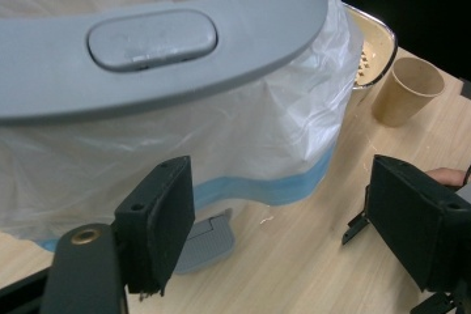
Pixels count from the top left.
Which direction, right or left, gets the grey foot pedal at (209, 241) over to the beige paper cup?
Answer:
Right
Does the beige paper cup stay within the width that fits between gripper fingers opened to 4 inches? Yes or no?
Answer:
Yes
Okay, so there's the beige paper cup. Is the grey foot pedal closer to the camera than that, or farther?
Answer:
Closer
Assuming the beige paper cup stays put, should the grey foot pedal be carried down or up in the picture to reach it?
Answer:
Up
